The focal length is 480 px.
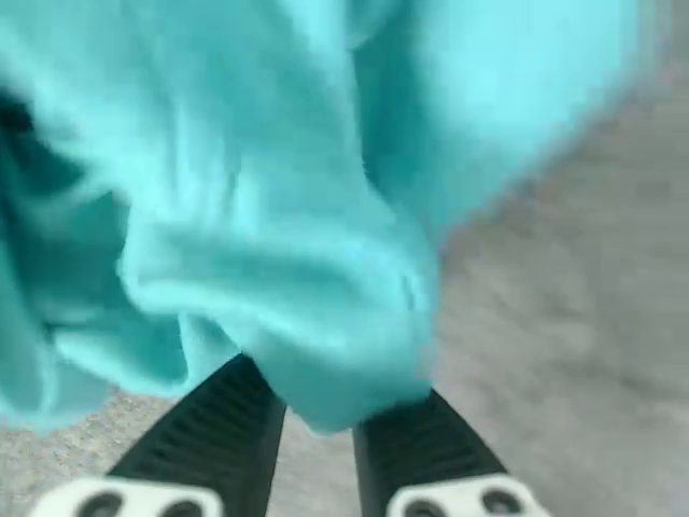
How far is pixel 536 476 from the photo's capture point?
7.28 inches

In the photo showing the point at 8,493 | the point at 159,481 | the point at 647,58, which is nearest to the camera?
the point at 159,481

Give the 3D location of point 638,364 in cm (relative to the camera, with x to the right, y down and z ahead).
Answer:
(9.1, 3.4, 15.7)

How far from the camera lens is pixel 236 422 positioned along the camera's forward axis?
0.096 m

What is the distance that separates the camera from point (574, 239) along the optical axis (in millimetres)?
137

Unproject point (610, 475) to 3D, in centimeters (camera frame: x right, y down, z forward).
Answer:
(9.5, 8.1, 18.3)

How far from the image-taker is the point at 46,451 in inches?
7.44

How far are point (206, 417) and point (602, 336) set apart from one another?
4.77 inches

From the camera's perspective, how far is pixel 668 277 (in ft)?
0.465

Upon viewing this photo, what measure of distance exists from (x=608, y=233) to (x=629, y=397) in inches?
2.55

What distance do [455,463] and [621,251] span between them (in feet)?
0.286

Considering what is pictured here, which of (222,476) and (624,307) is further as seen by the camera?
(624,307)

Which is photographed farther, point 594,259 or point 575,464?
point 575,464

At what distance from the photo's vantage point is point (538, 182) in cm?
12.9

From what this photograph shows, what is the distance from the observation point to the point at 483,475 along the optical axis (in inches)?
3.19

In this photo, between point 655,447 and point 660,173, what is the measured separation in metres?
0.106

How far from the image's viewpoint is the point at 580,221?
0.134 metres

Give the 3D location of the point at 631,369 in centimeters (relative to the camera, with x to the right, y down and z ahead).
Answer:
(8.9, 3.6, 15.9)

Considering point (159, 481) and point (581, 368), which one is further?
point (581, 368)

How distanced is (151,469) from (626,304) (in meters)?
0.134

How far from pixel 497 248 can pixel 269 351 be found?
0.071 m

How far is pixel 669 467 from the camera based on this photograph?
0.180m

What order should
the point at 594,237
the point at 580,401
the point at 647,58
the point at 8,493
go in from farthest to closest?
the point at 8,493, the point at 580,401, the point at 594,237, the point at 647,58
